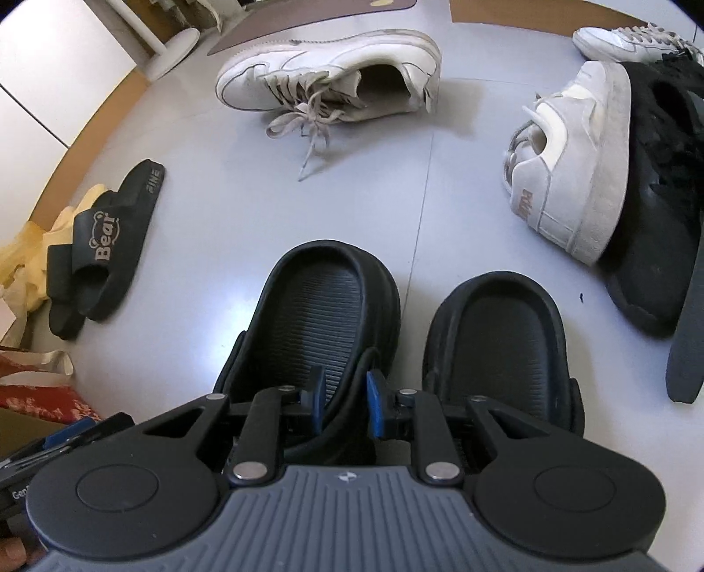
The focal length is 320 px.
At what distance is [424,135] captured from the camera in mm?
333

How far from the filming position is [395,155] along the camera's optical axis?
0.332 m

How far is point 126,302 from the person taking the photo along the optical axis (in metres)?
0.376

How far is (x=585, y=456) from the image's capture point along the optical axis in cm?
5.3

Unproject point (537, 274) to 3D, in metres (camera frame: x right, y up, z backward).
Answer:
(0.157, 0.019, -0.246)

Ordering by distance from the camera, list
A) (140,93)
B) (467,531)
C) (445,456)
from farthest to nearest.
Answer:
(140,93) > (445,456) > (467,531)

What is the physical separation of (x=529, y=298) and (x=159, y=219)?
1.547 feet

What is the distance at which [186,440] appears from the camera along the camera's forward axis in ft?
0.208

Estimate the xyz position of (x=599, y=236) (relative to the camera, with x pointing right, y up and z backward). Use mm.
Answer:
(172, 42, -177)

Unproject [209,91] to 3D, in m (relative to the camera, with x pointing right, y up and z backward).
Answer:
(-0.300, 0.437, -0.549)

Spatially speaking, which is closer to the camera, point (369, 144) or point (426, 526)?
point (426, 526)

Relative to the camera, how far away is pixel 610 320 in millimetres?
212

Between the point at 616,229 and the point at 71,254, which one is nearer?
the point at 616,229

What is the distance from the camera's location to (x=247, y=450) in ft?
0.209

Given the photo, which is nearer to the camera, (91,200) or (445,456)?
(445,456)

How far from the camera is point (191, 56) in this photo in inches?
29.36

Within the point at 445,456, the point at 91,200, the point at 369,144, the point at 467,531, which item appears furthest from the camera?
the point at 91,200

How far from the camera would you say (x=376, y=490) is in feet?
0.172

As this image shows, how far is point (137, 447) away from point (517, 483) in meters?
0.080

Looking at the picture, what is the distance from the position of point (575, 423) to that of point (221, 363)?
296mm

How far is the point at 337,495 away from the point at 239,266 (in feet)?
1.028

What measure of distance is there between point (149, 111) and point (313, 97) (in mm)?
656

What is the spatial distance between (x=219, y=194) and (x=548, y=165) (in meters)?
0.374
